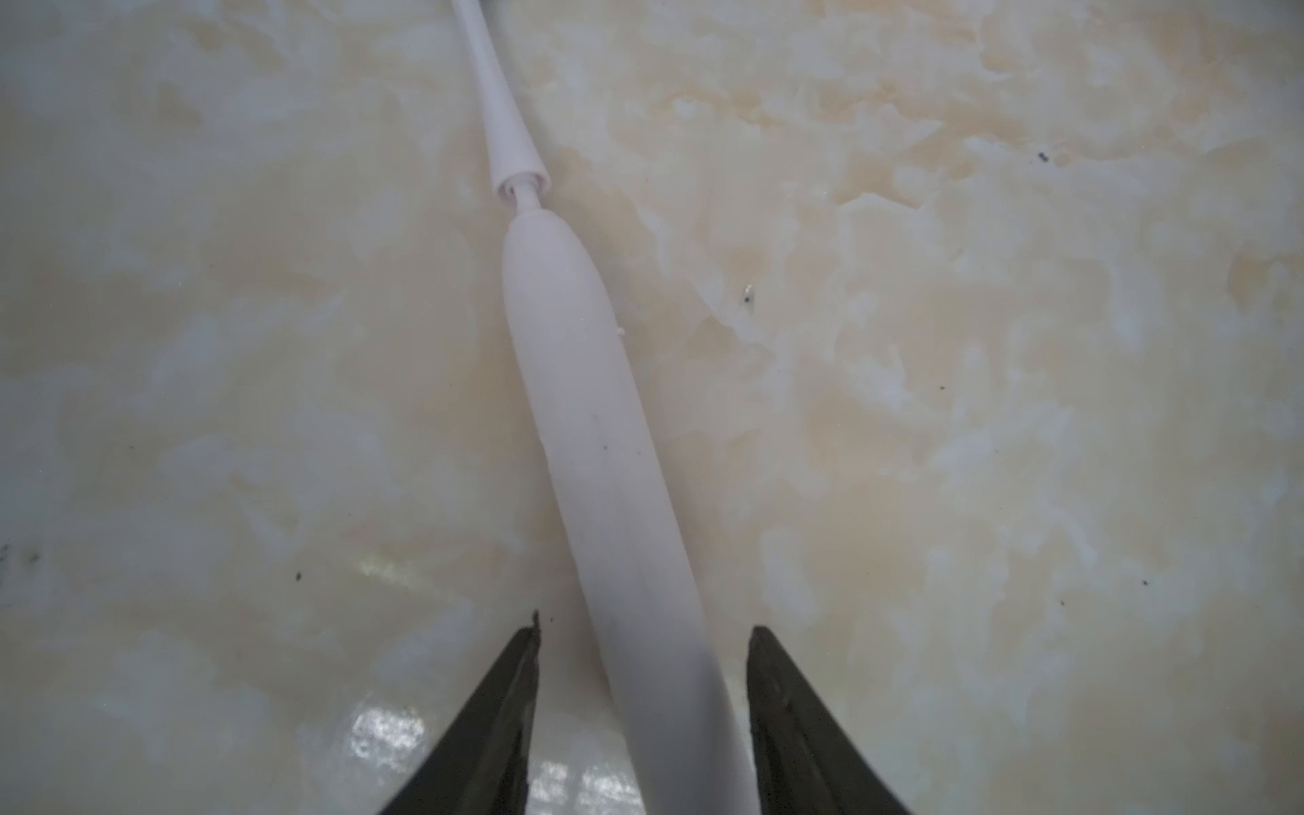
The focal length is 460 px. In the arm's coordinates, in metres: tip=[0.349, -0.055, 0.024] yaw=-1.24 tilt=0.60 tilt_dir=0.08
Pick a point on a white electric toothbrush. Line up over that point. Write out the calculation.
White electric toothbrush: at (695, 773)
Spot straight below the gripper: (646, 655)
Offset right in the image ≈ 0.007 m
Offset up in the image ≈ -0.016 m
Image right, in the arm's axes = (cos(yaw), sin(yaw)) = (cos(-1.24), sin(-1.24)) = (0.325, -0.946)
Image up, in the arm's axes = (-sin(yaw), cos(yaw)) = (0.946, 0.325)
Move = offset right × image right + offset up × image up = 0.007 × (0.325, -0.946) + (-0.016) × (0.946, 0.325) = (-0.013, -0.012) m
New position = tip + move = (0.349, -0.055) + (-0.013, -0.012) = (0.336, -0.067) m
Length of the move = √((-0.013)² + (-0.012)²) = 0.018 m
Lined up to begin with (within 0.02 m)? 0.018 < 0.02, so yes
